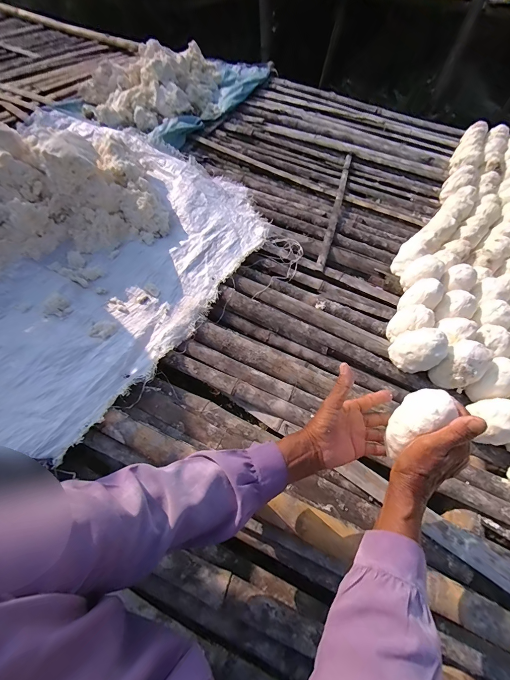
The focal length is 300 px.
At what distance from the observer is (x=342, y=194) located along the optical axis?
40.73 inches

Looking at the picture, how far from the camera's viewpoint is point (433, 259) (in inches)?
28.77

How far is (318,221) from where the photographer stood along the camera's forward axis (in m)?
0.960

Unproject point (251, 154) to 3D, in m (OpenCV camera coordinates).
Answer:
(-0.015, -0.720, 1.184)

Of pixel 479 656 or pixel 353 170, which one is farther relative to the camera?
pixel 353 170

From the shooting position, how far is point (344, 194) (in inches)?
40.89

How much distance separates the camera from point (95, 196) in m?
0.770

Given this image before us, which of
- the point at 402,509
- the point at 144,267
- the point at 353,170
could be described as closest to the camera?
the point at 402,509

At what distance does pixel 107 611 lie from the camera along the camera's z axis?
240mm

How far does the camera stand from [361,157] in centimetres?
119.3

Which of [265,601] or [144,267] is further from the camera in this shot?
[144,267]

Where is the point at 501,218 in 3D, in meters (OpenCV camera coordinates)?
(0.721, -0.355, 0.893)

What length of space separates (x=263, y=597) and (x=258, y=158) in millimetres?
1299

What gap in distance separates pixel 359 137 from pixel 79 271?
120.9 centimetres

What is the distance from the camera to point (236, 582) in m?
0.436

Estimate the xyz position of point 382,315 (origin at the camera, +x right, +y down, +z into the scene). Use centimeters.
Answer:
(32.0, -6.2, 76.3)

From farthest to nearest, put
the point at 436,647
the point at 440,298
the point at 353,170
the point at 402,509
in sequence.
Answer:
the point at 353,170 → the point at 440,298 → the point at 402,509 → the point at 436,647

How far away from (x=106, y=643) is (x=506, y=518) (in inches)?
24.45

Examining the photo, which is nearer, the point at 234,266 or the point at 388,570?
the point at 388,570

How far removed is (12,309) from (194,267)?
1.331 ft

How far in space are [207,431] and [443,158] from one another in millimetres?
1364

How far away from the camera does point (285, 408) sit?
2.012 feet

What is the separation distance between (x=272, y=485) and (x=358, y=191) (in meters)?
1.043
